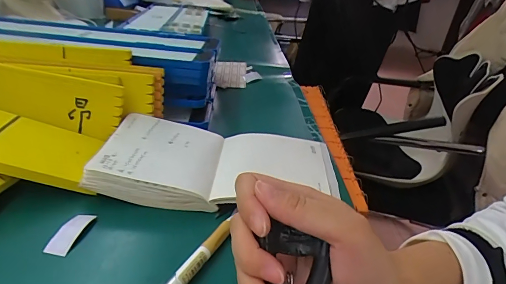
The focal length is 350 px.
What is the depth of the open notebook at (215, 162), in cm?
38.0
